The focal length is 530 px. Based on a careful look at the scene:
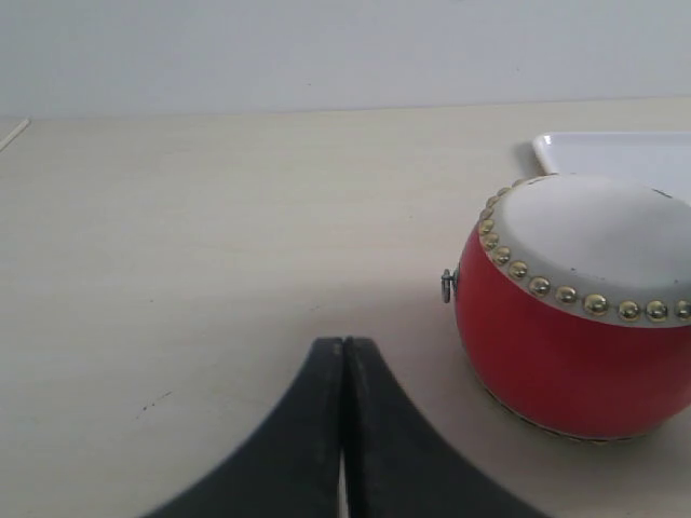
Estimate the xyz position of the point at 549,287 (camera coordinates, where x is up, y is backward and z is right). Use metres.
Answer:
(-0.023, -0.240, 0.092)

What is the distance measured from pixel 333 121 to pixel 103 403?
439mm

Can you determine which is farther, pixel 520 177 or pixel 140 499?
pixel 520 177

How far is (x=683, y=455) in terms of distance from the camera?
28.1 centimetres

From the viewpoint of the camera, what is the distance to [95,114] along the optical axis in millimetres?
677

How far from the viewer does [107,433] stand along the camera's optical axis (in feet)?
1.007

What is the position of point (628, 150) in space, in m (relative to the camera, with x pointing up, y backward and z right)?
(0.090, -0.566, 0.300)

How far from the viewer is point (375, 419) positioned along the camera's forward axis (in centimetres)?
8.2

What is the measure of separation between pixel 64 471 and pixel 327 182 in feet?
1.098

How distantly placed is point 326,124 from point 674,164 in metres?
0.377

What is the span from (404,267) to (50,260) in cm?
29.3

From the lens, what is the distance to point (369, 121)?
0.660 metres

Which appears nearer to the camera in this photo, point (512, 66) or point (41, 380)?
point (41, 380)

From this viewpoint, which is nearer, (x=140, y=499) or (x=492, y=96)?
(x=140, y=499)

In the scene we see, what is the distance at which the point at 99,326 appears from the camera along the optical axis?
1.244ft

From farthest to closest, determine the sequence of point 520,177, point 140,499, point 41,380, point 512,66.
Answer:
point 512,66 → point 520,177 → point 41,380 → point 140,499

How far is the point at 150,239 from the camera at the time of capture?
46.7 centimetres

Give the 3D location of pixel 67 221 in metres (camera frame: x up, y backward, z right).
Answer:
(0.013, -0.496, -0.256)

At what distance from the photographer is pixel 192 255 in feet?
1.454

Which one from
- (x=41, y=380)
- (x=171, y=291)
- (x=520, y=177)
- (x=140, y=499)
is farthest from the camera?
(x=520, y=177)

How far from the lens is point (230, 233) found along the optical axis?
467mm

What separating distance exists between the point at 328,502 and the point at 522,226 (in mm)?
229

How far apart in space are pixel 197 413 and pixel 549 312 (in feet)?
0.674
